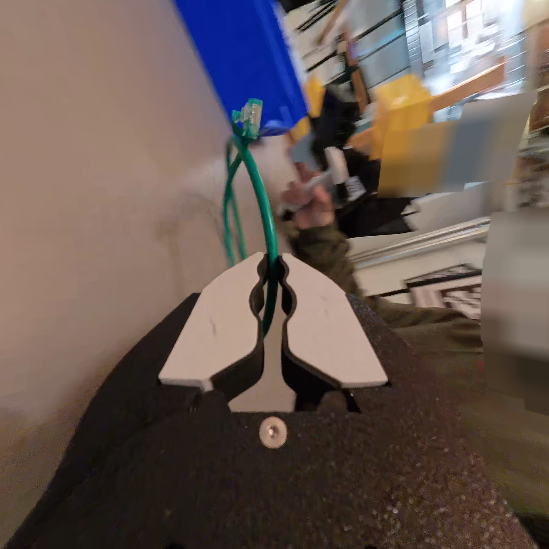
<question>Depth to the point at (360, 209), please. Report lengths in mm. Just the number.</question>
<answer>1214</answer>
<question>Depth to the point at (72, 89), please. Report lengths in mm. Just the number.</question>
<answer>162</answer>
<question>Depth to the point at (10, 493), please. Report lengths in mm. Just the number.</question>
<answer>96</answer>
<question>Depth to the point at (416, 389), please. Report lengths in mm. Just the number.</question>
<answer>61</answer>
<question>Depth to the point at (453, 22), please. Report lengths in mm. Just the number.</question>
<answer>3815</answer>
